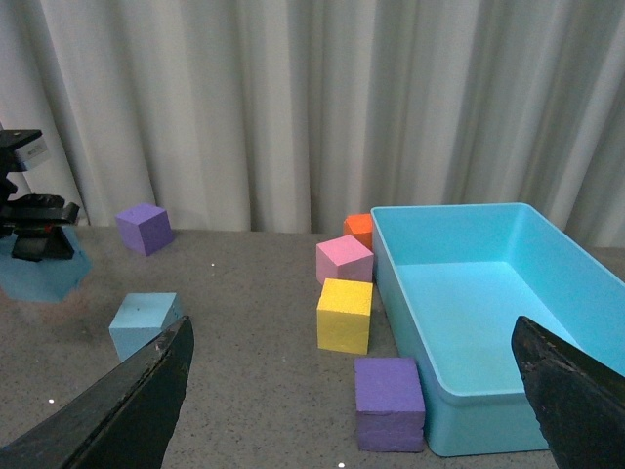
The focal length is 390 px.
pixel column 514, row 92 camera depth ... 60 centimeters
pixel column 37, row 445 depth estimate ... 6 centimeters
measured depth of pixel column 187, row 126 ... 63 centimeters
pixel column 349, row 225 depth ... 62 centimeters
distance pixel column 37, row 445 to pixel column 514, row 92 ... 70 centimeters
